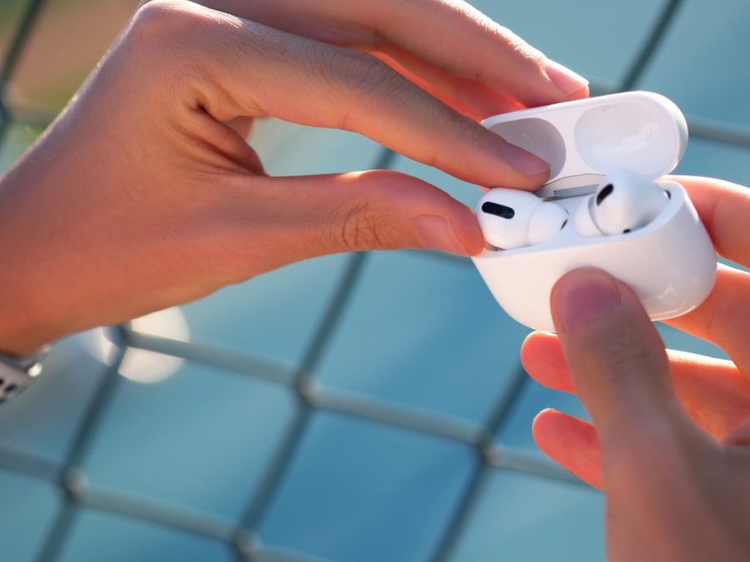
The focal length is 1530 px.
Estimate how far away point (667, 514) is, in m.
0.325
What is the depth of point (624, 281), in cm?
36.8
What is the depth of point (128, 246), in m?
0.418
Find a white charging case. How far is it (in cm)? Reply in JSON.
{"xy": [570, 184], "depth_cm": 40.4}
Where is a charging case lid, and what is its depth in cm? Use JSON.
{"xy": [601, 134], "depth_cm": 40.1}
